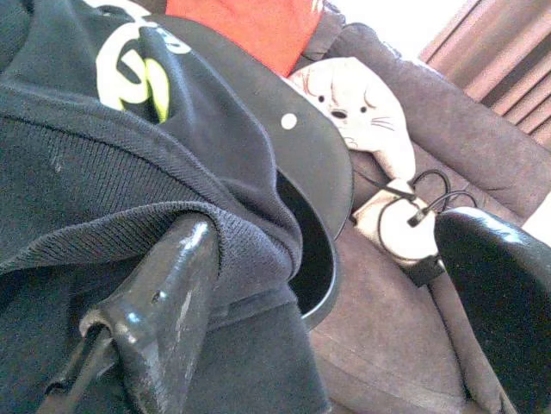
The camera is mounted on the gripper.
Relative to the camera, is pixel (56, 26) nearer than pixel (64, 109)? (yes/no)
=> no
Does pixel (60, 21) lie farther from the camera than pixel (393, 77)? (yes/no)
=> no
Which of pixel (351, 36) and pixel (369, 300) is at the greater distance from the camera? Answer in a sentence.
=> Pixel (351, 36), it's more distant.
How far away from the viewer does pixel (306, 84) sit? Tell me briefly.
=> Roughly 93.2 centimetres.
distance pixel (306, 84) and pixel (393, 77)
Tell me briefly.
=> Around 30.2 centimetres, point to point.
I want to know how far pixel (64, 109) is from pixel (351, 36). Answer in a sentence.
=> It's about 112.3 centimetres.
